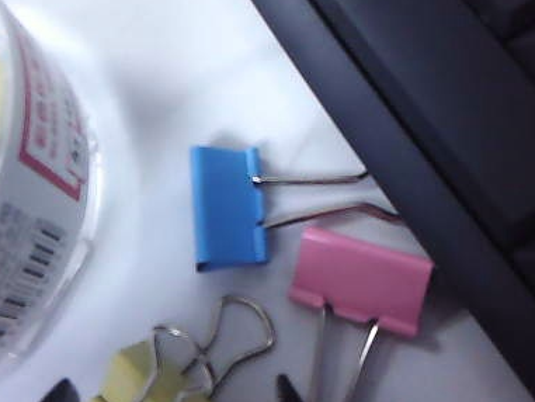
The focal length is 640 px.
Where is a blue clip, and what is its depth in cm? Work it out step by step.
Pixel: (228, 198)
Edges: (225, 149), (232, 267)
Size in the image = √((232 - 225)² + (267 - 149)²) = 118 px
Physical size ≈ 2.6 cm
Distance from the camera = focal length · physical size / size in the image = 640 · 2.6 / 118 = 14.1 cm
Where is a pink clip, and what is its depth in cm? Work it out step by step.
Pixel: (371, 283)
Edges: (298, 263), (422, 299)
Size in the image = √((422 - 298)² + (299 - 263)²) = 129 px
Physical size ≈ 2.5 cm
Distance from the camera = focal length · physical size / size in the image = 640 · 2.5 / 129 = 12.4 cm
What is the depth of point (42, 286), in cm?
12.5
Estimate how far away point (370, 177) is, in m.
0.140
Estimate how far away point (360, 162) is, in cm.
14.2
